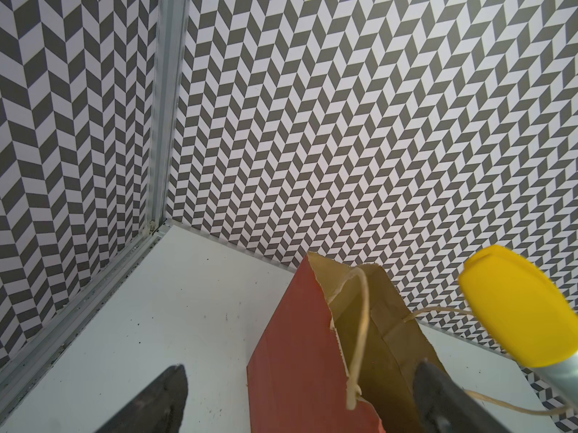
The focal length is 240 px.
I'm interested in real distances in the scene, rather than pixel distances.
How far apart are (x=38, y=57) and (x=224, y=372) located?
0.424 metres

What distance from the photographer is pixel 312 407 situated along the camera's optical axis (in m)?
0.199

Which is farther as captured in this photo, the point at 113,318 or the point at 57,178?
the point at 113,318

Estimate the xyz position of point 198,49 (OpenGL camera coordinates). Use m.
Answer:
(-0.146, 0.252, -0.392)

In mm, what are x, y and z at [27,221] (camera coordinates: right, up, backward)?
(-294, -5, -258)

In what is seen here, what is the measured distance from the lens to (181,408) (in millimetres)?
84

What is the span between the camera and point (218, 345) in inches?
15.77

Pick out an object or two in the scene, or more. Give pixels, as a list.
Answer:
- twine handle (363,318)

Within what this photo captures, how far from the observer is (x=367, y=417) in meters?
0.142

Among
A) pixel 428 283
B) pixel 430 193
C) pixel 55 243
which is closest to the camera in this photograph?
pixel 55 243

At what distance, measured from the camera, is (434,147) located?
463mm

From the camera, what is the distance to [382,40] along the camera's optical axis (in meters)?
0.385

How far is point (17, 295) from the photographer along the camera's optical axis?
277 mm

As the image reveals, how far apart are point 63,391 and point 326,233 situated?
494 millimetres

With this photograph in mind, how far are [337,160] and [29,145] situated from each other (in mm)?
432

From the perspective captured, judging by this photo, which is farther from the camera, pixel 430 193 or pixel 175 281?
pixel 430 193

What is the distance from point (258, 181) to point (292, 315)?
0.979 ft

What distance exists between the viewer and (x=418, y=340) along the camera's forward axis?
0.256 meters
